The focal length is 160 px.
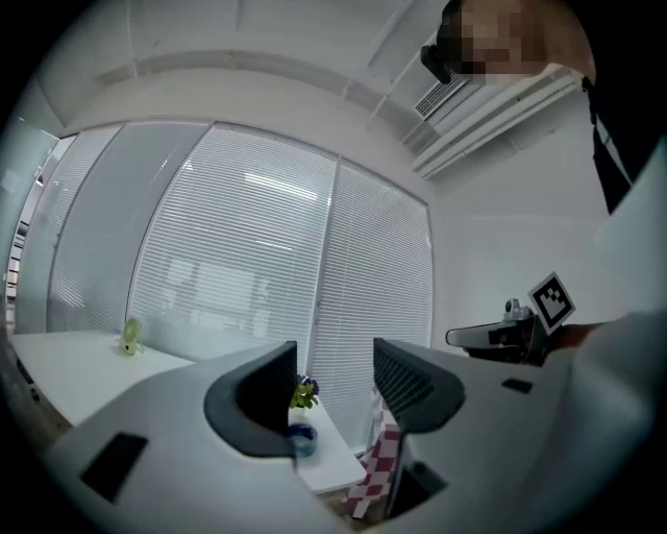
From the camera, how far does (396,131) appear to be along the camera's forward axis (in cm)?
135.6

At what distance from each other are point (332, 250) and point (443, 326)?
3.719 ft

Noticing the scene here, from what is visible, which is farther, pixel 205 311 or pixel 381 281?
pixel 381 281

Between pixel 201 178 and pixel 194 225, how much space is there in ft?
0.915

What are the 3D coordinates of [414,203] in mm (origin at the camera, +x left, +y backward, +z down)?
(-737, -1289, -587)

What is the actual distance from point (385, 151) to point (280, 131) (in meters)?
0.917

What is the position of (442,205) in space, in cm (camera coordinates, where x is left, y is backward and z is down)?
(-112.1, -137.1, -64.0)

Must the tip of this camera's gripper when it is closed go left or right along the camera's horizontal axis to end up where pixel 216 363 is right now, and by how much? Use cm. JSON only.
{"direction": "left", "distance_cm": 5.7}

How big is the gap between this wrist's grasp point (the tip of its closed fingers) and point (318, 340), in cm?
79.5

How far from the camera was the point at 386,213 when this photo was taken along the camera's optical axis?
1124 millimetres

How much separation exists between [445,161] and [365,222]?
1.060m

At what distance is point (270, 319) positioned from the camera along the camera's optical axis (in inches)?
28.60

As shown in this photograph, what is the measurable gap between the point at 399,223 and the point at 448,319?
901 mm

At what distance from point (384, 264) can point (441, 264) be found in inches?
27.06

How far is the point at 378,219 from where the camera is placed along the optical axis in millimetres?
1084

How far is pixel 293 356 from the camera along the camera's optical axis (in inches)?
3.35

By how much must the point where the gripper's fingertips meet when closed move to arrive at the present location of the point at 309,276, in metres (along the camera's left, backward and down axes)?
(0.141, -0.722, -0.005)

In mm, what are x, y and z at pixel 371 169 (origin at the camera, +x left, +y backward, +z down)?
(-296, -1094, -772)

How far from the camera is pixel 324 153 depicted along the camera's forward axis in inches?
37.81

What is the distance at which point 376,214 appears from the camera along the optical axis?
3.552 ft

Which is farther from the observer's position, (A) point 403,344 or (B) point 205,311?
(B) point 205,311

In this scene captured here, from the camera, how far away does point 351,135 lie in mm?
1078

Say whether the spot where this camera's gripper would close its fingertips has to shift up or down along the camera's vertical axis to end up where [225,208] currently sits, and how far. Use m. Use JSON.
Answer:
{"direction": "up", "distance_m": 0.361}

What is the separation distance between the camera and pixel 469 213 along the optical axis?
110.4 cm

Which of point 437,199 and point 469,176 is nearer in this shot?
point 469,176

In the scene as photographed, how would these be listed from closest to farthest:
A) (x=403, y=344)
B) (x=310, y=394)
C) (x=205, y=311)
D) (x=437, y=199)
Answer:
1. (x=403, y=344)
2. (x=310, y=394)
3. (x=205, y=311)
4. (x=437, y=199)

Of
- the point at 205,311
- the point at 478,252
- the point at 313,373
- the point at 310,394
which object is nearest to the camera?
the point at 310,394
